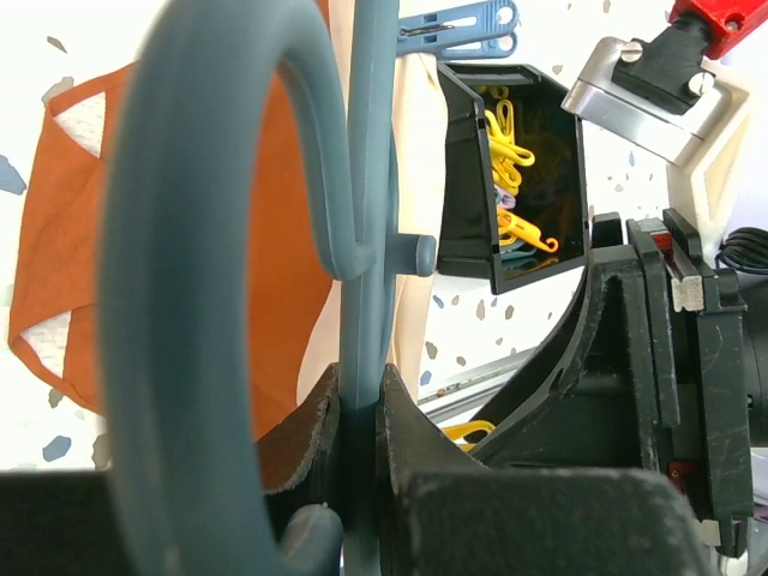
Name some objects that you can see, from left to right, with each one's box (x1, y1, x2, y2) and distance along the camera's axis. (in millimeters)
blue clothespin: [397, 0, 518, 60], 166 mm
black plastic bin: [437, 64, 589, 294], 419 mm
yellow plastic clip: [485, 101, 535, 167], 428 mm
yellow plastic clip: [490, 86, 509, 100], 419 mm
yellow plastic clip: [491, 157, 522, 196], 420 mm
yellow plastic clip: [497, 208, 559, 253], 402 mm

